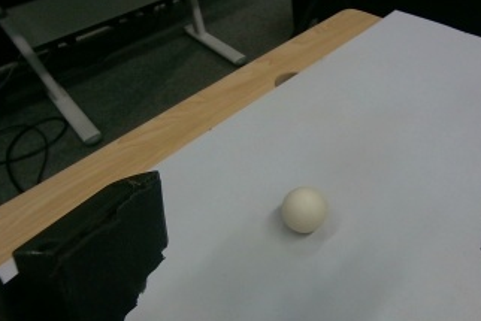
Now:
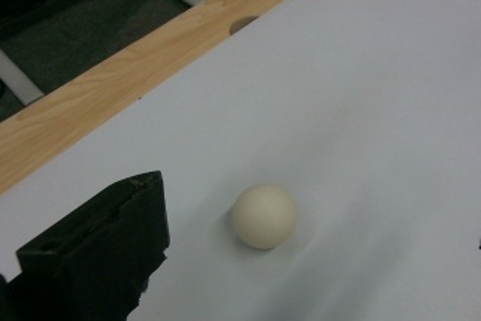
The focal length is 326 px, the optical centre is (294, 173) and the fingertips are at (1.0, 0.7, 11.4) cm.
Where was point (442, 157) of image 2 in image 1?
[447, 176]
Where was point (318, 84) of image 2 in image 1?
[346, 122]
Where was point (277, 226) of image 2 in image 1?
[313, 216]
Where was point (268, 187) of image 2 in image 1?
[306, 189]
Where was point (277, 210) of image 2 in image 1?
[313, 205]
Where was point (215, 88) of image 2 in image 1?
[266, 124]
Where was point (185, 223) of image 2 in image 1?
[243, 218]
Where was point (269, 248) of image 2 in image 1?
[307, 233]
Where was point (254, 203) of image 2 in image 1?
[298, 198]
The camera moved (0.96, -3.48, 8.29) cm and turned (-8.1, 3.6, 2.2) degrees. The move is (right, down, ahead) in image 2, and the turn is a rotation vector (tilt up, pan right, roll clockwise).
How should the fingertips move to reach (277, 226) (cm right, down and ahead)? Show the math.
Match in image 1: (313, 216)
Lens distortion: small
Corrected for the turn = (313, 216) rotated by (8.1, -3.6, -2.2) degrees = (293, 169)
Shift in y = 169 − 226 = -57 px
Pixels from centre = 169 − 173 = -4 px
Depth = (focal length × move down − pixels from centre × move ahead) ÷ shift = (326 × (-3.48) − (-4) × 8.29) ÷ (-57) = (-1134.48 − (-33.16)) ÷ (-57) = -1101.32 ÷ (-57) = 19.3 cm
Right of the camera = (x − centre x) × depth ÷ focal length = (277 − 294) × 19.3 ÷ 326 = -1.0 cm
Down from the camera = (y − centre y) × depth ÷ focal length = (226 − 173) × 19.3 ÷ 326 = 3.1 cm
Offset = (right, down, depth) − fingertips = (-1.0, 3.1, 19.3) − (1.0, 0.7, 11.4) = (-2.0, 2.4, 7.9) cm
Would closing now pinch that exact spot? no
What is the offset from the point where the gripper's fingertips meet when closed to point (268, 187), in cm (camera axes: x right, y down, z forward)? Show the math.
Match in image 1: (306, 189)
Lens distortion: small
Corrected for the turn = (306, 189) rotated by (8.1, -3.6, -2.2) degrees = (285, 143)
Shift in y = 143 − 187 = -44 px
Pixels from centre = 143 − 173 = -30 px
Depth = (focal length × move down − pixels from centre × move ahead) ÷ shift = (326 × (-3.48) − (-30) × 8.29) ÷ (-44) = (-1134.48 − (-248.7)) ÷ (-44) = -885.78 ÷ (-44) = 20.1 cm
Right of the camera = (x − centre x) × depth ÷ focal length = (268 − 294) × 20.1 ÷ 326 = -1.6 cm
Down from the camera = (y − centre y) × depth ÷ focal length = (187 − 173) × 20.1 ÷ 326 = 0.9 cm
Offset = (right, down, depth) − fingertips = (-1.6, 0.9, 20.1) − (1.0, 0.7, 11.4) = (-2.6, 0.2, 8.7) cm
Would closing now pinch that exact spot? no
